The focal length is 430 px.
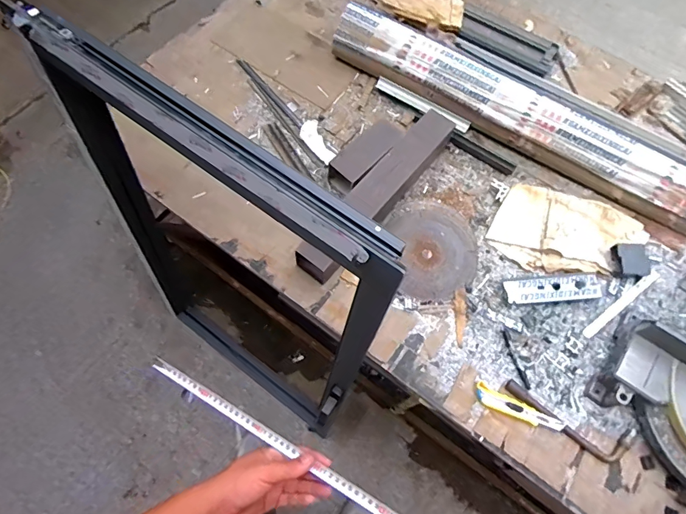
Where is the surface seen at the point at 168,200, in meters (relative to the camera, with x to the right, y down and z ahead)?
(-0.420, -0.135, 1.058)

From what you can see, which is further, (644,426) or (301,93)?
(301,93)

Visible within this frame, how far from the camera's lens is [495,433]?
847mm

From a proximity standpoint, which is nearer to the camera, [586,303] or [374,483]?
[586,303]

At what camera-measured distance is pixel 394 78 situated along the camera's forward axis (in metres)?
1.155

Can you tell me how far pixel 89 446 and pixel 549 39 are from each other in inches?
78.13

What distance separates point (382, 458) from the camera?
1.476 meters

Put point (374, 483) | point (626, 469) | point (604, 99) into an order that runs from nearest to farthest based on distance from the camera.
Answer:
point (626, 469) < point (604, 99) < point (374, 483)

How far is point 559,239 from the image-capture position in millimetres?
1020

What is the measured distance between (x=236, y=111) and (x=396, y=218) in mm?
511

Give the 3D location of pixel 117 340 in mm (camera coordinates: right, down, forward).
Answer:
(-847, 315, 1647)

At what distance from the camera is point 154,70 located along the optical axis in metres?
1.190

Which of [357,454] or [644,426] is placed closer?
[644,426]

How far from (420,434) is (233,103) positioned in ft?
3.936

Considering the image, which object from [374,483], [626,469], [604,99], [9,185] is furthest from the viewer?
[9,185]

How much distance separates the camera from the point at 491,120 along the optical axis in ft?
3.593

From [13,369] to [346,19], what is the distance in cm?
167.9

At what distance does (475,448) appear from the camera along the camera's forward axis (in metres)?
1.435

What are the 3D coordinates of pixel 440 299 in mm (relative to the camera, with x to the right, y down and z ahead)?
(221, 97, 977)

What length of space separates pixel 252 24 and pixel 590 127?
3.148 feet

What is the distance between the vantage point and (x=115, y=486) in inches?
57.30

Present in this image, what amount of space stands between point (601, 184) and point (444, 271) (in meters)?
0.451

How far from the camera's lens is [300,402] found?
156.2cm
